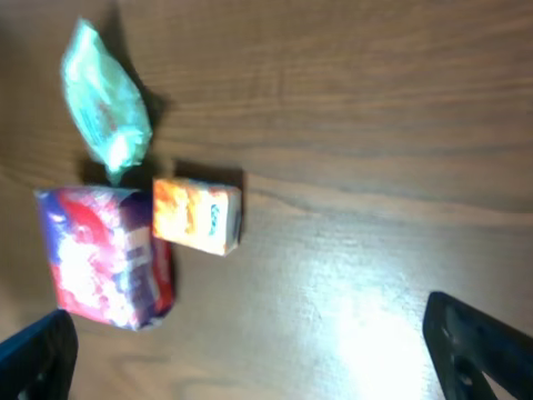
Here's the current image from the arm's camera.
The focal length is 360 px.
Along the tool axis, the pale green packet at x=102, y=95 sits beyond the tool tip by 9.6 in.
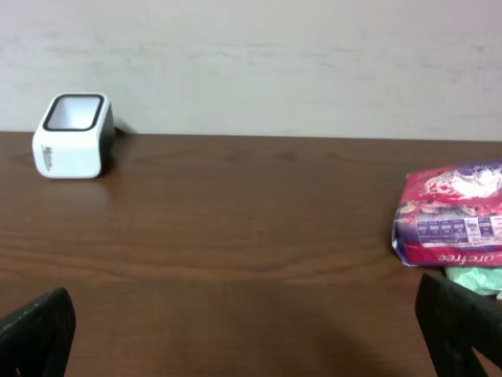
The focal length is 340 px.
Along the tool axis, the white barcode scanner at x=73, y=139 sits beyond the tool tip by 13.7 in.
